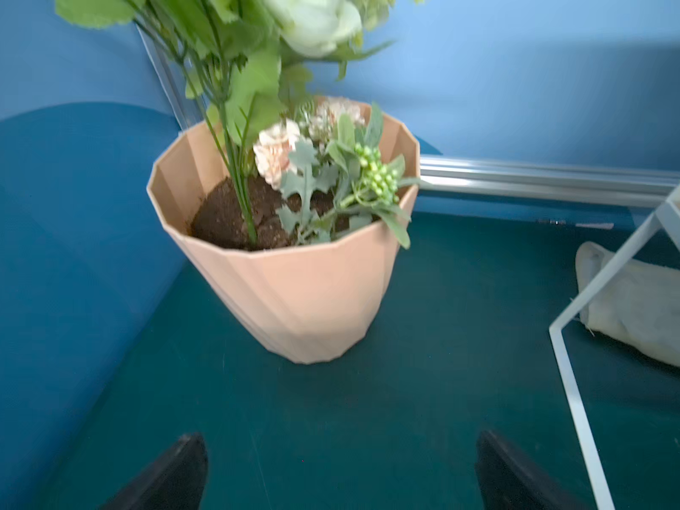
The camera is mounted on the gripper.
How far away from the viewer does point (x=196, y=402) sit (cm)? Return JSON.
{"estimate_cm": 26.8}
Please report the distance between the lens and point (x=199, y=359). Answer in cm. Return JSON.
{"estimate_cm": 29.5}
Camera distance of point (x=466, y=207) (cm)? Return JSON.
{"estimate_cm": 41.0}
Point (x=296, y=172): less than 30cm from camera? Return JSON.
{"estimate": true}
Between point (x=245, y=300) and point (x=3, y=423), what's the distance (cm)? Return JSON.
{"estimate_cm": 22.9}
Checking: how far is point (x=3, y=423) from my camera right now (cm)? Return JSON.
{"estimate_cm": 21.5}
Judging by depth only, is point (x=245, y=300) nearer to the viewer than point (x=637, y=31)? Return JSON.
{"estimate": true}
